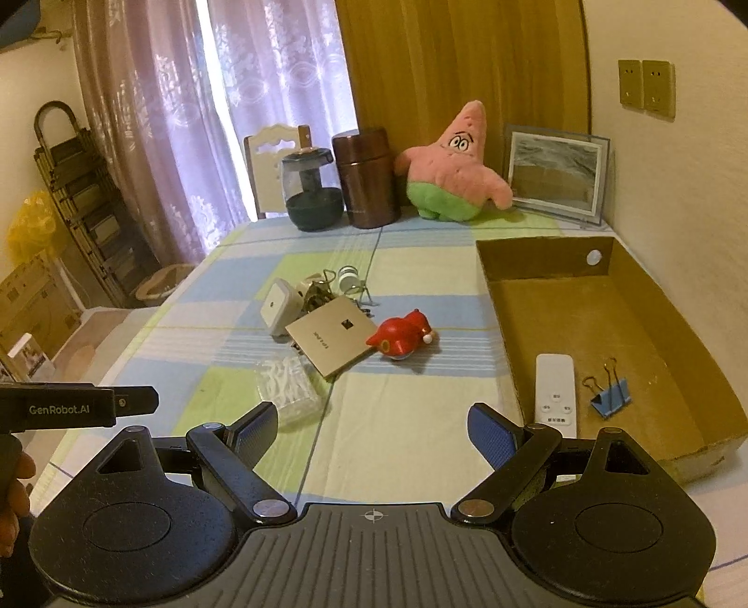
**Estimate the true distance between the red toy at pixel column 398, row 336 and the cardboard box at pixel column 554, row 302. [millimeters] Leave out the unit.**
216

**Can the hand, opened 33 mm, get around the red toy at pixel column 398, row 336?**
No.

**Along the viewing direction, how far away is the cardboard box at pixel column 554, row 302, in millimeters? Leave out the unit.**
406

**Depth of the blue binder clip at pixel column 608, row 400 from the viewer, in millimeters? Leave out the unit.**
264

